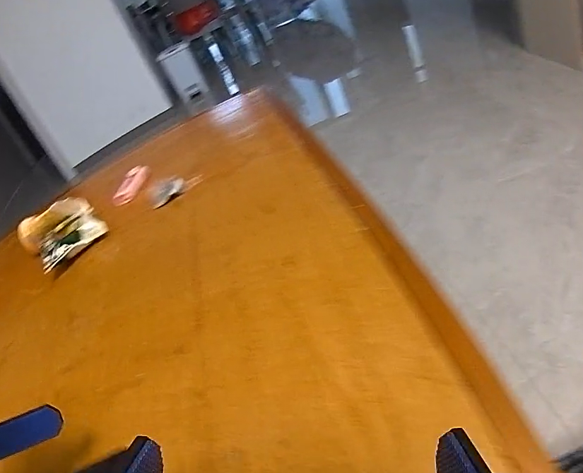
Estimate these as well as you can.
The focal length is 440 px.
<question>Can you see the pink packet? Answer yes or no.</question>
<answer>Yes</answer>
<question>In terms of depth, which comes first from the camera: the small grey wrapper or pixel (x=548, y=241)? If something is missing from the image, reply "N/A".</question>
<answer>small grey wrapper</answer>
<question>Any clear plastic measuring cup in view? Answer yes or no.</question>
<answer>No</answer>
